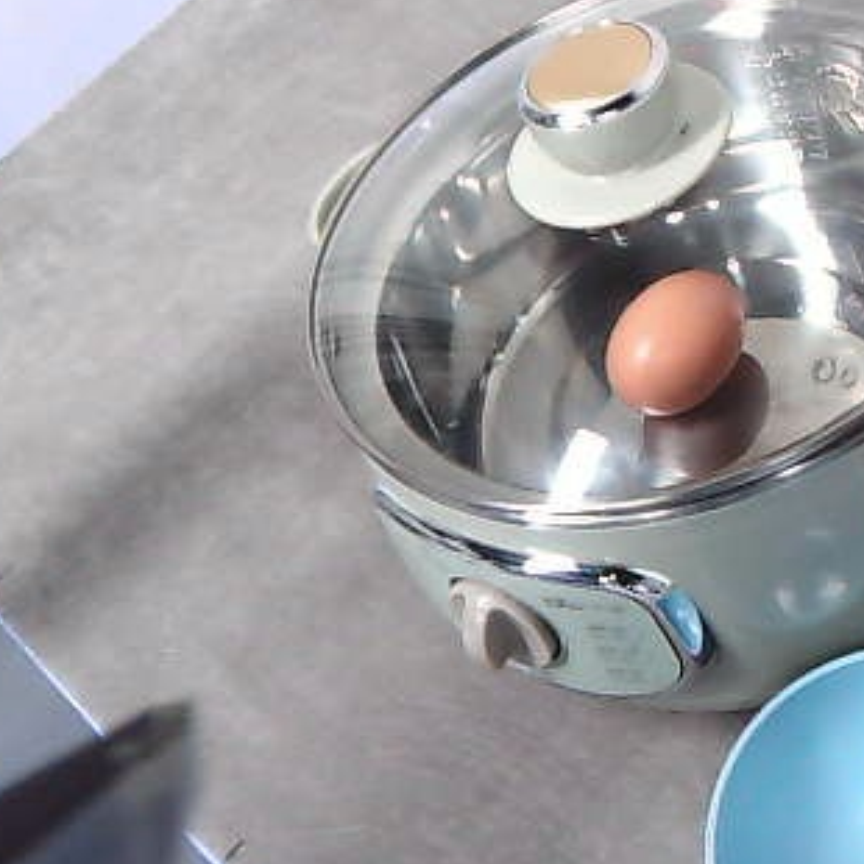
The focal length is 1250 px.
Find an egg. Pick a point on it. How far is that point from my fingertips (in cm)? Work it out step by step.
Where the fingertips would meet: at (558, 729), depth: about 13.4 cm
Egg: at (678, 335), depth: about 43.4 cm
Ahead = object depth - fingertip depth = 43.4 - 13.4 = 30.0 cm
Right of the fingertips: about 4.1 cm
Down from the fingertips: about -7.8 cm
Distance = sqrt(ahead^2 + right^2 + down^2) = sqrt(30.0^2 + 4.1^2 + (-7.8)^2) = 31.3 cm
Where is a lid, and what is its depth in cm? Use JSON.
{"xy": [845, 157], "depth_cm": 44.9}
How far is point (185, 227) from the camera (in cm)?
73.9
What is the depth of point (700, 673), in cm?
38.7
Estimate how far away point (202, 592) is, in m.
0.56
